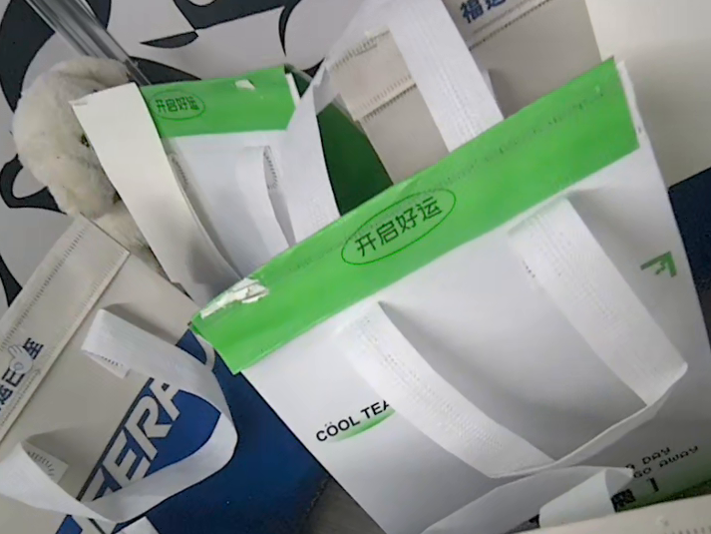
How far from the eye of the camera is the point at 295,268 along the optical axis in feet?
0.881

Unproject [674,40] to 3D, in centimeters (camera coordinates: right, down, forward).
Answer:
(15.1, -9.7, 32.7)

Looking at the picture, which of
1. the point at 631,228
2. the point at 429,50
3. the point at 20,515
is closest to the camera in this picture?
the point at 631,228

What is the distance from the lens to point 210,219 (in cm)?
47.6

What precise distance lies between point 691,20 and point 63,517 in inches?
16.91

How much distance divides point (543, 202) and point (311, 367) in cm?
11.4

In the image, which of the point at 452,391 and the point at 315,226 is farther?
the point at 315,226

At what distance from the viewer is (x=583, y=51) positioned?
13.34 inches

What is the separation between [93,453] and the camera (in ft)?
1.393

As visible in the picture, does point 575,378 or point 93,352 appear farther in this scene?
point 93,352

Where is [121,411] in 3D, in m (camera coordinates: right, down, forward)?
(-0.150, 0.089, 0.435)

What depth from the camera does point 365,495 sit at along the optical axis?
316 mm

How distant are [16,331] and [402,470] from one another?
0.246 meters

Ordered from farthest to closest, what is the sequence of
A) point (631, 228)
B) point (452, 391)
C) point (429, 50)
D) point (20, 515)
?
1. point (20, 515)
2. point (429, 50)
3. point (452, 391)
4. point (631, 228)

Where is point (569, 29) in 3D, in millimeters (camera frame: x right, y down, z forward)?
(103, -103, 336)

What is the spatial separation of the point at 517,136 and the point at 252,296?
0.384 ft

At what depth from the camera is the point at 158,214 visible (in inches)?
19.83

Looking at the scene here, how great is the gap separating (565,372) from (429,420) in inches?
2.33

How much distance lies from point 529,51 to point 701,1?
0.079 m

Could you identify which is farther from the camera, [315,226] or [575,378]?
[315,226]

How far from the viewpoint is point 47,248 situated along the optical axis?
2.833 ft

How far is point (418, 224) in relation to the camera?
0.253m

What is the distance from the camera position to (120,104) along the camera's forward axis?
0.471 meters
